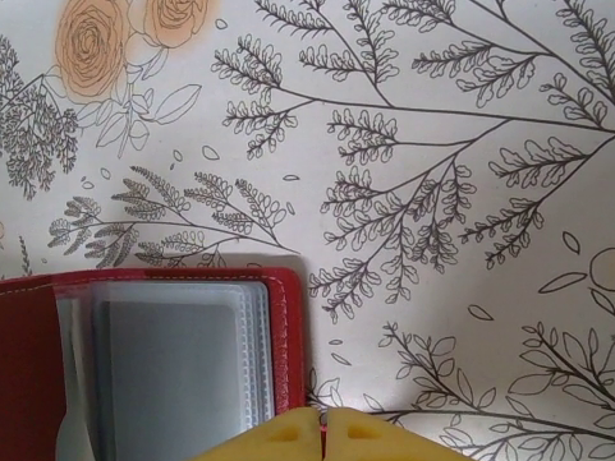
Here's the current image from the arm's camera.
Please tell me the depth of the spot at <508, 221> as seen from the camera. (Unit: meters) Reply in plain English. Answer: 0.105 metres from the camera.
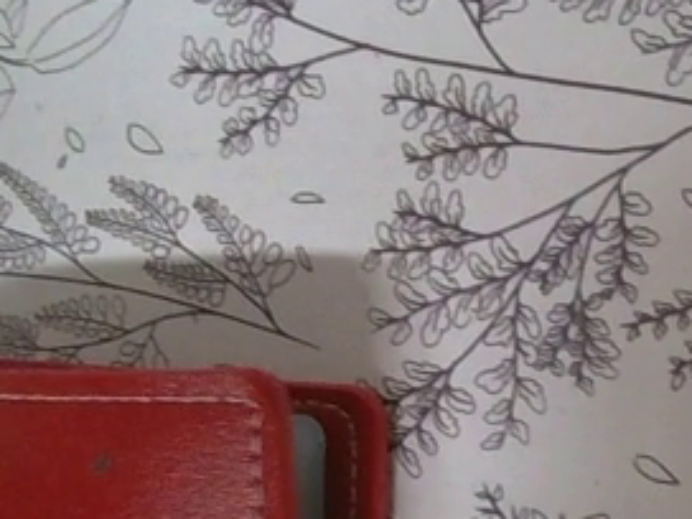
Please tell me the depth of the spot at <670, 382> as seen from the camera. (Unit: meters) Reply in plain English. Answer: 0.111 metres from the camera.
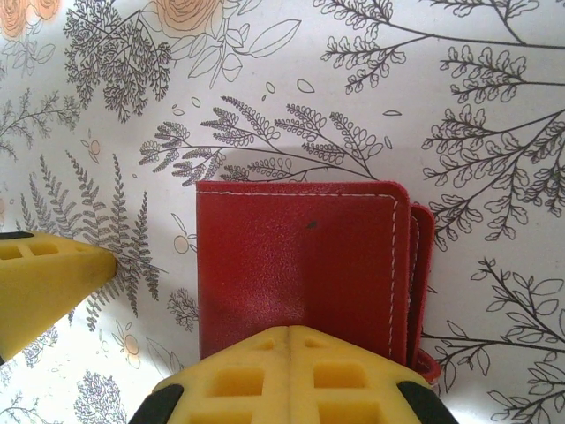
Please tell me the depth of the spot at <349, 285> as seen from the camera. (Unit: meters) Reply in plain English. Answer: 0.088 metres from the camera.
